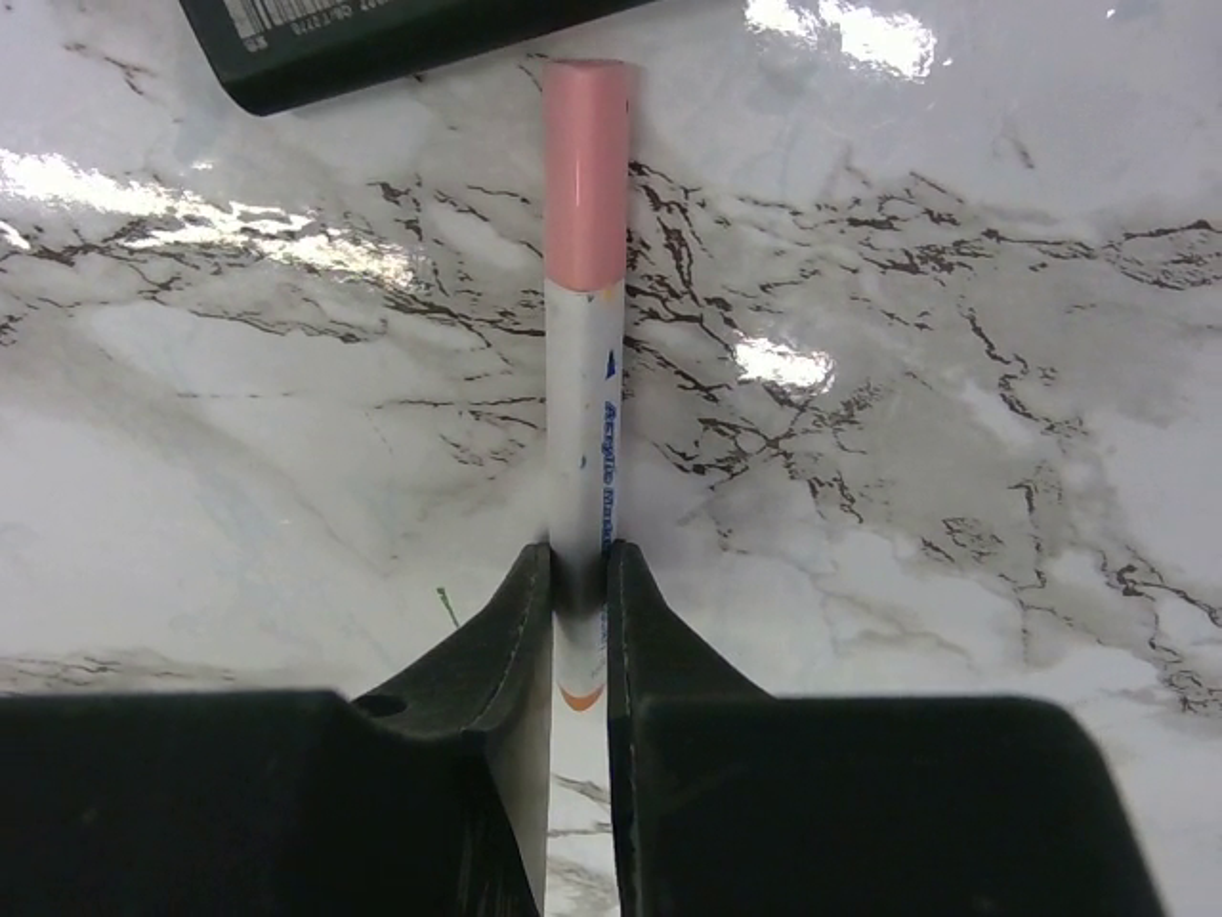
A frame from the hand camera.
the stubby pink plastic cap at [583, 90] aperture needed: 1.2 cm.
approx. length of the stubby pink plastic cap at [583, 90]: 3.1 cm.
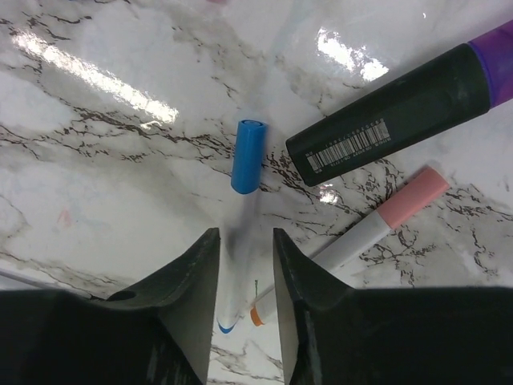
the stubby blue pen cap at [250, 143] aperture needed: 1.2 cm.
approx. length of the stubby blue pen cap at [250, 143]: 3.2 cm.
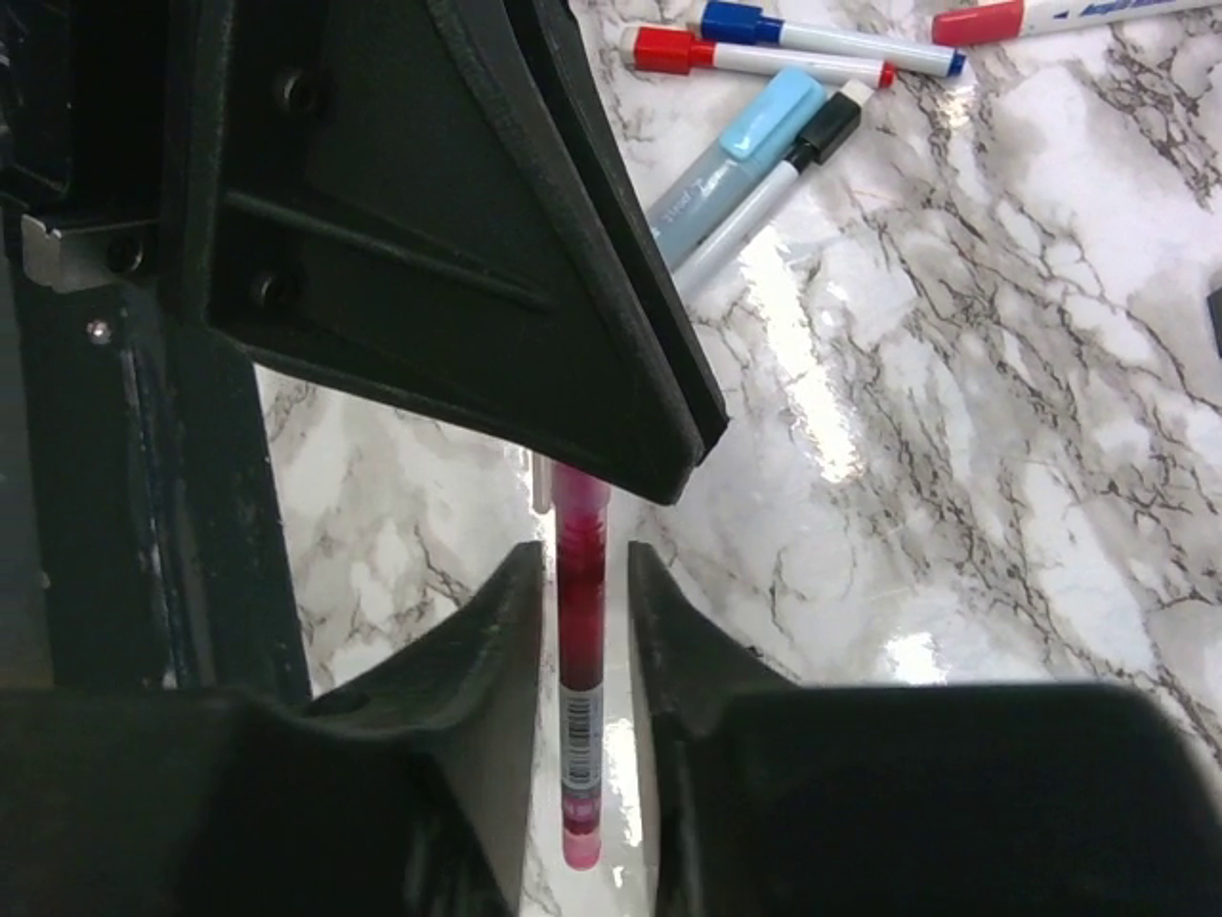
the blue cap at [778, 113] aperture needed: 2.1 cm.
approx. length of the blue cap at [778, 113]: 4.2 cm.
